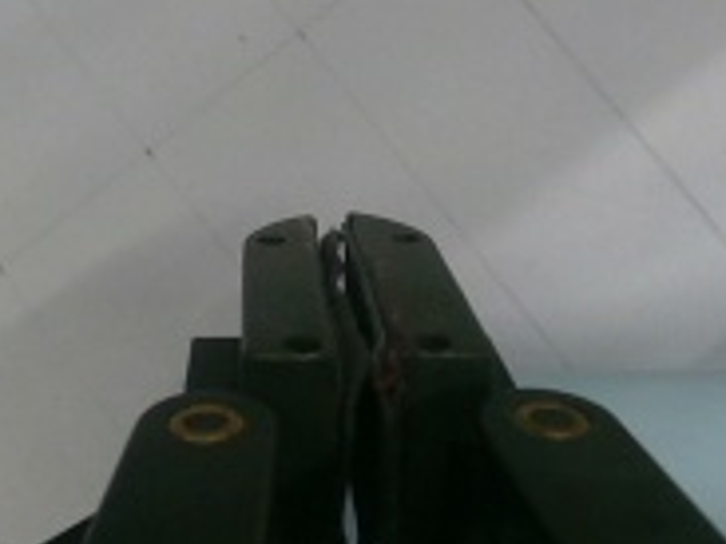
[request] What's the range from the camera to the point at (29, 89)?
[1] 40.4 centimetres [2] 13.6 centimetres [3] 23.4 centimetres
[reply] [2] 13.6 centimetres
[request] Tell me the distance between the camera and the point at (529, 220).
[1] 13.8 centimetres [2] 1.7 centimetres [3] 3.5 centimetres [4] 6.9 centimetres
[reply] [1] 13.8 centimetres
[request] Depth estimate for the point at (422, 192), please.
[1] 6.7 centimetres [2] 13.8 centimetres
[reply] [2] 13.8 centimetres
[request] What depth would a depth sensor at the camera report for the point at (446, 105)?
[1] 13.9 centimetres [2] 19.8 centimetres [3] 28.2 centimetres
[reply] [1] 13.9 centimetres
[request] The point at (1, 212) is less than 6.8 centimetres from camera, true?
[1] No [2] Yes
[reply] [1] No
